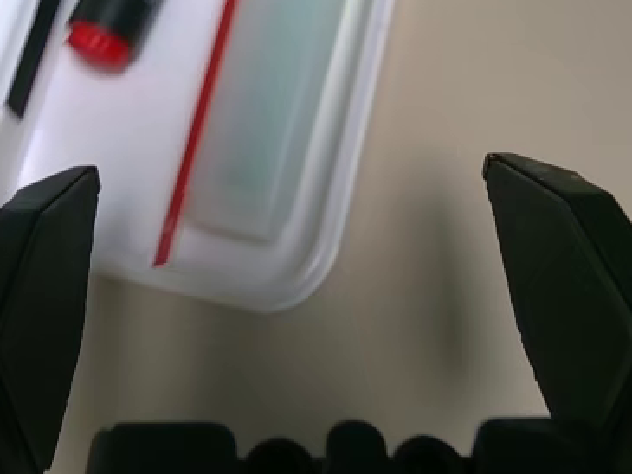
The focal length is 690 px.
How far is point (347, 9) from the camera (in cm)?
17.0
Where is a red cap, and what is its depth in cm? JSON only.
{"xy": [97, 45], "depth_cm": 16.8}
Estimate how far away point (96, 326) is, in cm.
16.1
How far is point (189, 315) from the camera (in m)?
0.159
